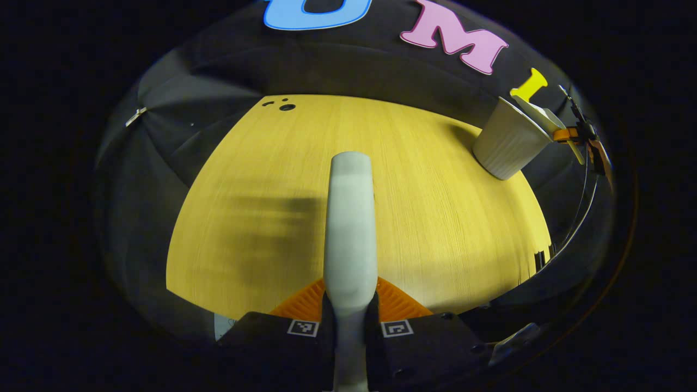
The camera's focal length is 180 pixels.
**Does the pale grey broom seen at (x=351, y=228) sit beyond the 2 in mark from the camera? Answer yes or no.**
yes

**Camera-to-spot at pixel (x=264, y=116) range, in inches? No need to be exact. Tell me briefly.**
I'd say 17 in.

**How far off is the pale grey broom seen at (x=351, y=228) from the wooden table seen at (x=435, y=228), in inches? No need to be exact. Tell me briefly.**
9 in

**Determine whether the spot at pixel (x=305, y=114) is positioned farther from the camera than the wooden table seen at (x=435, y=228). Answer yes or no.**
yes

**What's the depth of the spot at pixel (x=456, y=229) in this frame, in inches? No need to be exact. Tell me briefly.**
11 in, roughly.

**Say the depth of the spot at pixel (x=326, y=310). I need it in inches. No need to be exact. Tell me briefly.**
About 3 in.

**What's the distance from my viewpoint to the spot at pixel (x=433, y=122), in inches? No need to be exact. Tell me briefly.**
Its depth is about 20 in.

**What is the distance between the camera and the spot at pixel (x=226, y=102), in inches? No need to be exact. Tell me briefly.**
Maybe 17 in.

